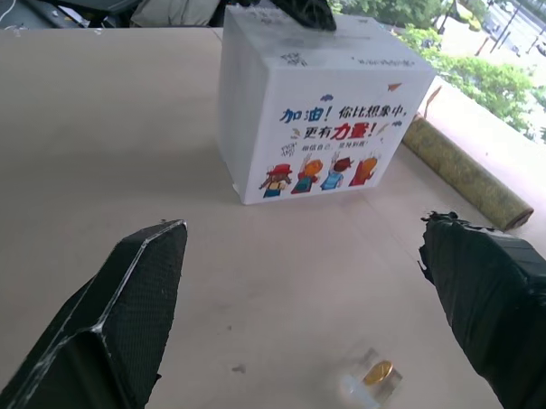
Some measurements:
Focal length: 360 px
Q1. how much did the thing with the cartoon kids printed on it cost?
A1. can't tell from the photo

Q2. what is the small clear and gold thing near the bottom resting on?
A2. the pale flat surface

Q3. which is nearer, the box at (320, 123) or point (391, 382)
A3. point (391, 382)

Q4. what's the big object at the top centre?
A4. a white box with Chinese text

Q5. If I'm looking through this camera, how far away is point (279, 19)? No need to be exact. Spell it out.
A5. thirty-two centimetres

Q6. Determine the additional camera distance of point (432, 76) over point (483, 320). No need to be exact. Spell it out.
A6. twenty-three centimetres

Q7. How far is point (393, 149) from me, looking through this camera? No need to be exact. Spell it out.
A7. thirty-five centimetres

